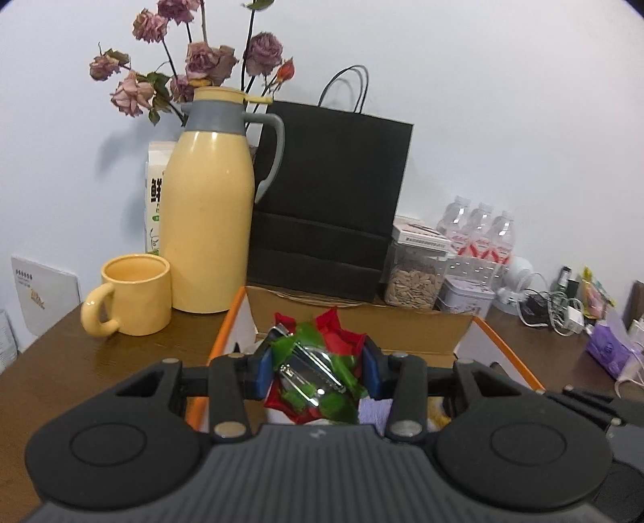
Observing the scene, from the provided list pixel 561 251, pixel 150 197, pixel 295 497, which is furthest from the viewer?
pixel 561 251

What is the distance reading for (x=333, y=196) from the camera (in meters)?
0.51

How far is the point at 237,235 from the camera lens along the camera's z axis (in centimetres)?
40.7

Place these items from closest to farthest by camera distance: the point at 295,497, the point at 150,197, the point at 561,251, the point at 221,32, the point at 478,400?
the point at 295,497, the point at 478,400, the point at 150,197, the point at 221,32, the point at 561,251

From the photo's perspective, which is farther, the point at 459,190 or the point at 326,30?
the point at 459,190

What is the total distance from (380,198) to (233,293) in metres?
0.29

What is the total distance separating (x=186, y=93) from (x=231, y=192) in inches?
7.14

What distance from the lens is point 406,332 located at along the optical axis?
39.5 cm

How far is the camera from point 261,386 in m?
0.11

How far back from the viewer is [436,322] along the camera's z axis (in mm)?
393

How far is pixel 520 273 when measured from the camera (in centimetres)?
58.6

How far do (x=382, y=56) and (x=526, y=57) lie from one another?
1.297 ft

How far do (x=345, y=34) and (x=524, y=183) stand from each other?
53.7 cm

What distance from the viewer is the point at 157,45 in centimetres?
48.7

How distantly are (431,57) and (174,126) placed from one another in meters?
0.59

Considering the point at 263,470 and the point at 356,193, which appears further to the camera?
the point at 356,193

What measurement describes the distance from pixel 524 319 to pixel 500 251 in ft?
0.59

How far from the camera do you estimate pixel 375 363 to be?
117mm

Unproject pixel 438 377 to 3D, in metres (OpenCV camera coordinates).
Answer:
(0.045, 0.041, 0.101)

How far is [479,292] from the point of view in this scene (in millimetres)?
530

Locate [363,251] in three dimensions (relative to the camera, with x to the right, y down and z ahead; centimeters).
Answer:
(7.7, -2.9, 52.7)

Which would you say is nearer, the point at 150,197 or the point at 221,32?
the point at 150,197

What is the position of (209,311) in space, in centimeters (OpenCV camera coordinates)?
(-15.8, 6.2, 40.7)
